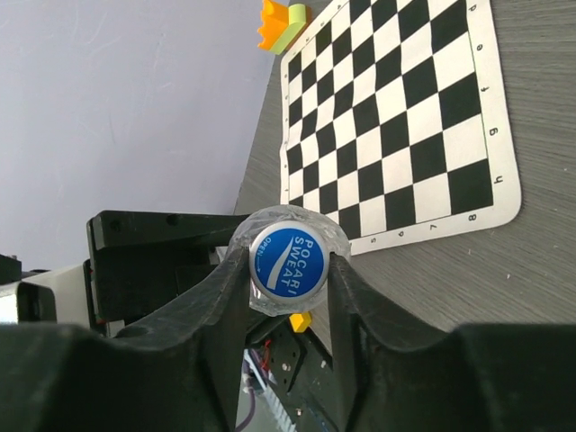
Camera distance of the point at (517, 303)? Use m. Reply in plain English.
In camera coordinates, the point at (517, 303) has a depth of 0.26 meters.
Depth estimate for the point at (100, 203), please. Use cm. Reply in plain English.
From the viewpoint of this photo, the point at (100, 203) is 70 centimeters away.
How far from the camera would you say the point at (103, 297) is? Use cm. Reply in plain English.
Seen from the camera, the point at (103, 297) lies at a depth of 22 centimeters.
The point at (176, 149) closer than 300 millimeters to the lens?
no
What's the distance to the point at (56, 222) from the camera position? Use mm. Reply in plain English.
The camera sees the point at (56, 222) at a depth of 678 millimeters.
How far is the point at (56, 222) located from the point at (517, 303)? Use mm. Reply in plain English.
A string stretched from the point at (56, 222) to the point at (517, 303) would measure 699 millimeters.
